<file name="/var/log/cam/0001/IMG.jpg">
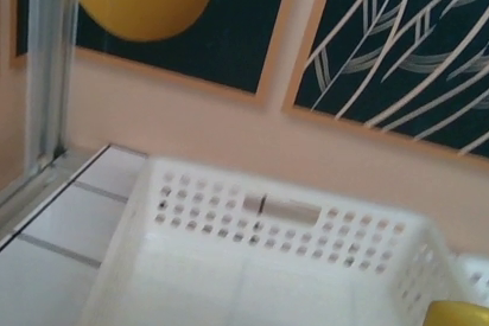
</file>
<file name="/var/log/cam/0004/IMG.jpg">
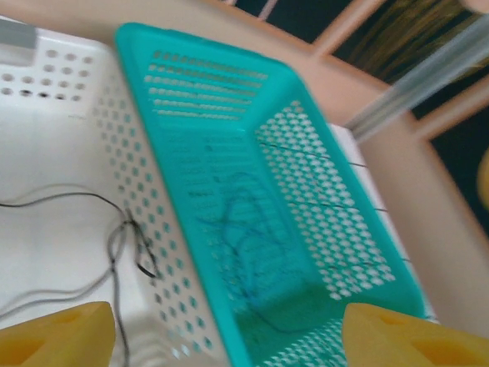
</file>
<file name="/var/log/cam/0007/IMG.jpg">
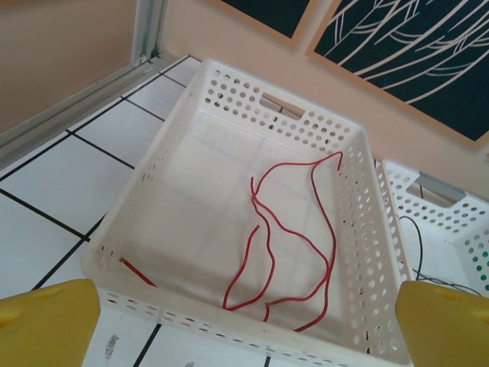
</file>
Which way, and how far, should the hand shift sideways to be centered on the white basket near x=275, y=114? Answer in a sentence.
The horizontal offset in the image from the tool tip to the white basket near x=275, y=114 is 1.7 inches right.

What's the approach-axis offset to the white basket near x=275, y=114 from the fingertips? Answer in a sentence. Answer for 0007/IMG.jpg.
The approach-axis offset between the TCP and the white basket near x=275, y=114 is 14.9 inches.

